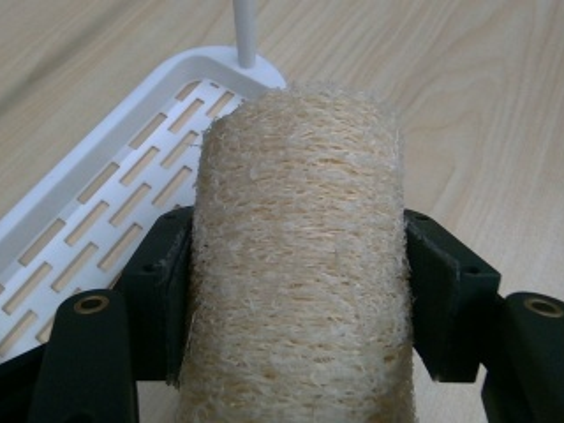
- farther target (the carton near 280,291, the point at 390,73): No carton visible.
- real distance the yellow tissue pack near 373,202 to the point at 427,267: Not in view.
- which nearer the white slotted plastic tray near 60,238 or the point at 319,231: The point at 319,231.
